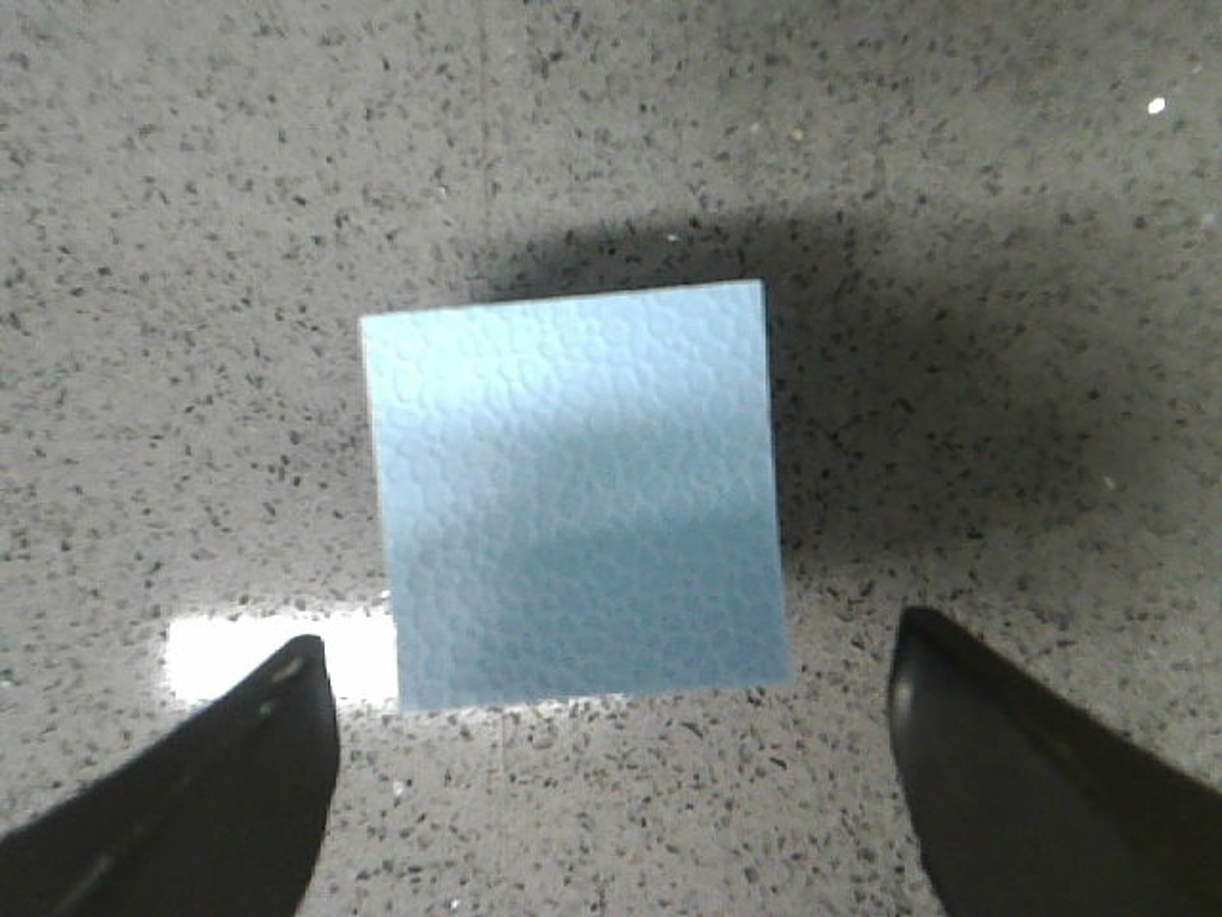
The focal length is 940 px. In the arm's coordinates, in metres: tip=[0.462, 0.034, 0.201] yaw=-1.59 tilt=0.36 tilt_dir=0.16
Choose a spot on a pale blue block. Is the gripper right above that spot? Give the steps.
Pale blue block: pixel (577, 497)
Spot straight below the gripper: (639, 647)
Offset right in the image ≈ -0.008 m
Offset up in the image ≈ 0.023 m
Image right, in the arm's axes = (cos(yaw), sin(yaw)) = (cos(-1.59), sin(-1.59)) = (-0.019, -1.000)
Image up, in the arm's axes = (-sin(yaw), cos(yaw)) = (1.000, -0.019)
Move = offset right * image right + offset up * image up = -0.008 * (-0.019, -1.000) + 0.023 * (1.000, -0.019) = (0.023, 0.008) m
New position = tip + move = (0.462, 0.034) + (0.023, 0.008) = (0.485, 0.042) m
Length of the move = sqrt(0.023^2 + 0.008^2) = 0.024 m
Lined up (within 0.02 m)? 0.024 >= 0.02, so no
